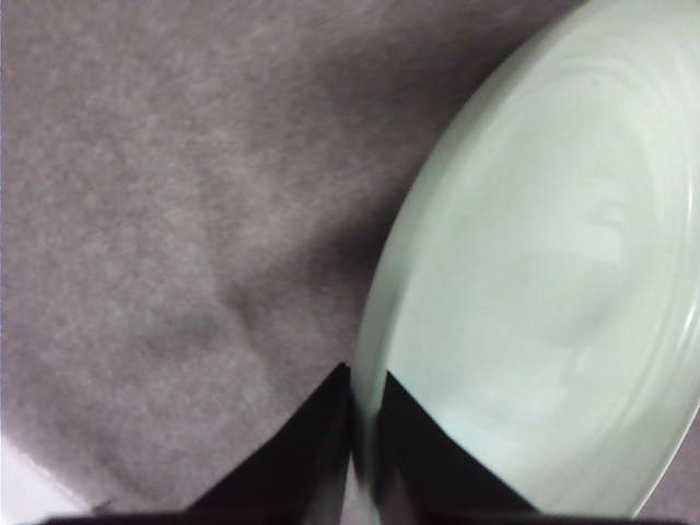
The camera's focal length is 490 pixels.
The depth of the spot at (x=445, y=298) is 133 mm.
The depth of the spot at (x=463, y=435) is 150 mm.
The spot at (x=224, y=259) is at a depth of 162 mm.
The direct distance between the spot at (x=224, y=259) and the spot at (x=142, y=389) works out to 53 mm.
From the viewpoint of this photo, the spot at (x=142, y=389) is 167 mm away.
